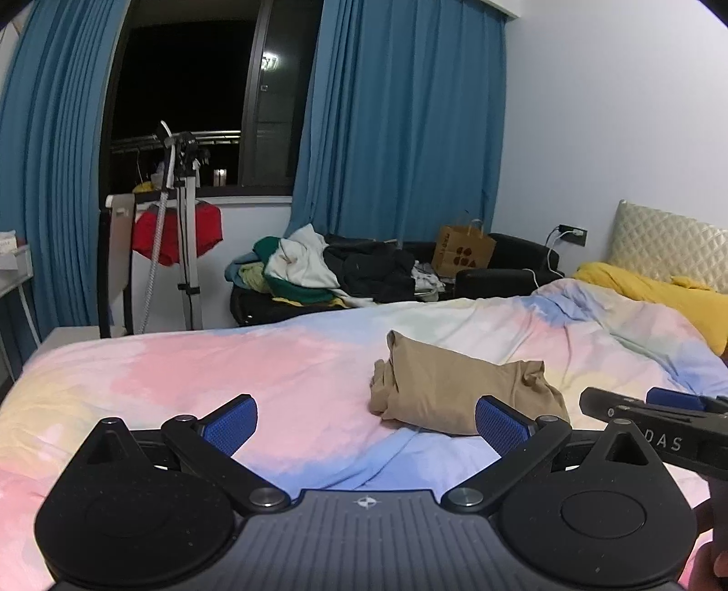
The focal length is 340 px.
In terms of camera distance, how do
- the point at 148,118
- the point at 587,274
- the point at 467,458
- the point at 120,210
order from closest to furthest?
the point at 467,458, the point at 120,210, the point at 587,274, the point at 148,118

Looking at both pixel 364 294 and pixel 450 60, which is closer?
pixel 364 294

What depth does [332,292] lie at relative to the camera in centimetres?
134.3

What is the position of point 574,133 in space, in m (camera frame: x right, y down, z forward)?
(1.148, -1.021, 1.419)

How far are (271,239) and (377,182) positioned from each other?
0.69 meters

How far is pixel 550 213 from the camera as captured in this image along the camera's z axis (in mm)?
1713

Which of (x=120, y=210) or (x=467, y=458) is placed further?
(x=120, y=210)

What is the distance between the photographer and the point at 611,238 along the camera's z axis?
1.35 metres

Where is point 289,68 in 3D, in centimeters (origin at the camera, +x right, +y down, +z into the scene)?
(-45.0, -141.7, 151.5)

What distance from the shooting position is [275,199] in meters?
1.67

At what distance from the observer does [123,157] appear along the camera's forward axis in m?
1.61

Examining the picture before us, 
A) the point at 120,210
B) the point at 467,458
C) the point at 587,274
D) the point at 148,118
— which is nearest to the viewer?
the point at 467,458

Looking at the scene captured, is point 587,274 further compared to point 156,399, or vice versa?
point 587,274

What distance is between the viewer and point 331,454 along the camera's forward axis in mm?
403

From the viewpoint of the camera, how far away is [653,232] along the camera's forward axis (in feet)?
3.40

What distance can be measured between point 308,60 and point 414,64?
61.9cm

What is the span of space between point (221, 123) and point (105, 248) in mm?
1293

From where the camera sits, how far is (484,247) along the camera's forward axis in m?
1.86

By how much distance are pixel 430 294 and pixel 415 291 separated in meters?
0.12

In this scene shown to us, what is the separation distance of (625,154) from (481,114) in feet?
3.35

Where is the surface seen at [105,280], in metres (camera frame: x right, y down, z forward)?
(-0.802, -0.110, 0.801)

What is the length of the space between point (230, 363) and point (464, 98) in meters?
2.09

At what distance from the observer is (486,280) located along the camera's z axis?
1345 millimetres
